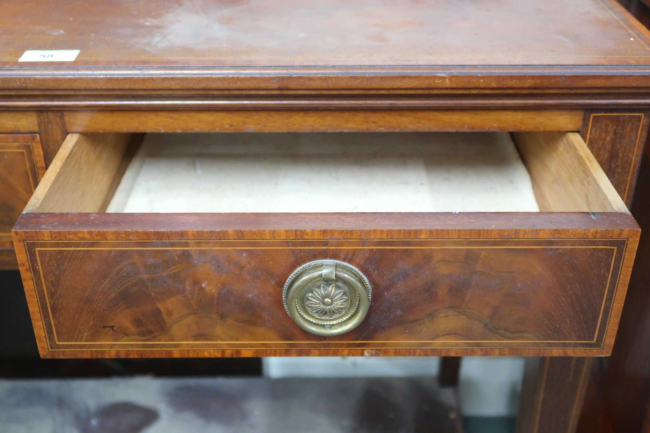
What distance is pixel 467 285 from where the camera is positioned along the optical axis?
0.57 m

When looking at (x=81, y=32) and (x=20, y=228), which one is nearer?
(x=20, y=228)

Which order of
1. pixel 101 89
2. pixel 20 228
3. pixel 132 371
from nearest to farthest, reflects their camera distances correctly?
1. pixel 20 228
2. pixel 101 89
3. pixel 132 371

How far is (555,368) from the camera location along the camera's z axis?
2.75 feet

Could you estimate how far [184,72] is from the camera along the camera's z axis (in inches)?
24.6

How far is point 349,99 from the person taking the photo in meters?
0.64

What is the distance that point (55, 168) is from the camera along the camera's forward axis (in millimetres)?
611

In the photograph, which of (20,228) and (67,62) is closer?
(20,228)

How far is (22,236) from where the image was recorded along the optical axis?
21.0 inches

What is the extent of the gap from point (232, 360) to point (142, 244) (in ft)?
1.50

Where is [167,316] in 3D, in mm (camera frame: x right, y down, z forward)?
(-143, 91, 587)

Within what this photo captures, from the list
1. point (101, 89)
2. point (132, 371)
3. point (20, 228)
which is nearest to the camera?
point (20, 228)

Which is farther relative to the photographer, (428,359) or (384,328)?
(428,359)

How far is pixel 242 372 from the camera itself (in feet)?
3.07

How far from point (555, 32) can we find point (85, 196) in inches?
21.1

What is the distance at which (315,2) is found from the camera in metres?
0.81

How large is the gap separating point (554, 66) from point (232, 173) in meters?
0.39

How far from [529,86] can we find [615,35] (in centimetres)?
16

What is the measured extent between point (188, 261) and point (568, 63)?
0.41 m

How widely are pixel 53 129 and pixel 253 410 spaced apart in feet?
1.46

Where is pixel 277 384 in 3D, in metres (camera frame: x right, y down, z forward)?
(-0.07, 0.24, 0.91)

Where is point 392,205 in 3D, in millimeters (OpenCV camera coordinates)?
(77, -13, 750)

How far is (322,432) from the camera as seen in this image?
836mm
